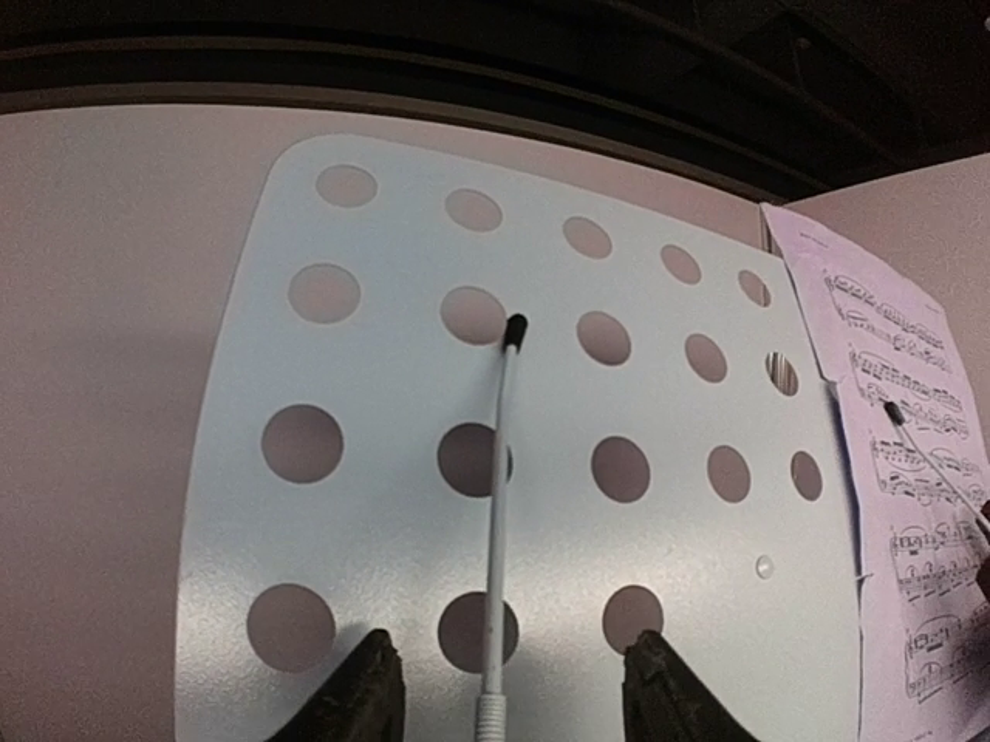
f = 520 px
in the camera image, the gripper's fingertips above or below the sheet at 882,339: Below
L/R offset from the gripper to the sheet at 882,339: Right: 20.8 cm
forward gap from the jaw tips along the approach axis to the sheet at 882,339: 17.0 cm
